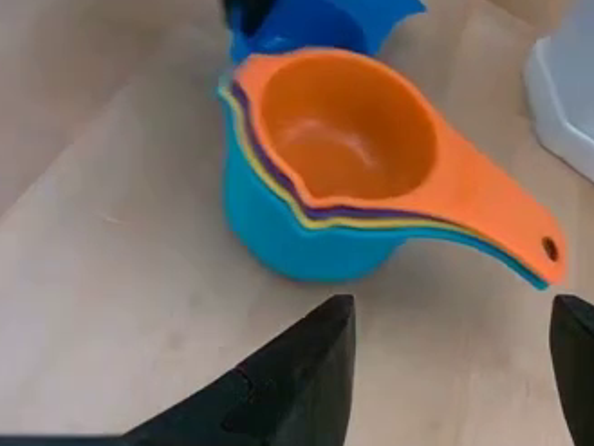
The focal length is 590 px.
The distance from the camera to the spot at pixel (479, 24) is 38.2 centimeters.
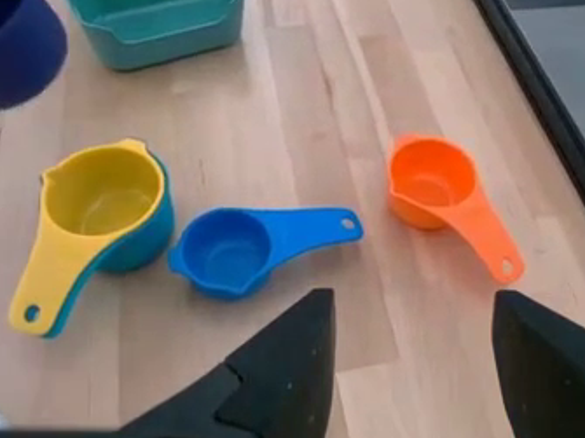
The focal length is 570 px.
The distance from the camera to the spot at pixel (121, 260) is 40.8 centimeters.
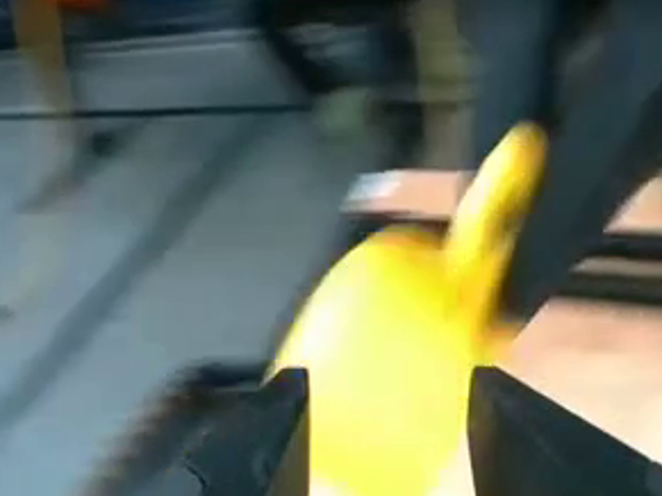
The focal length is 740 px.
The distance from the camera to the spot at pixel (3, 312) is 232.0 centimeters.
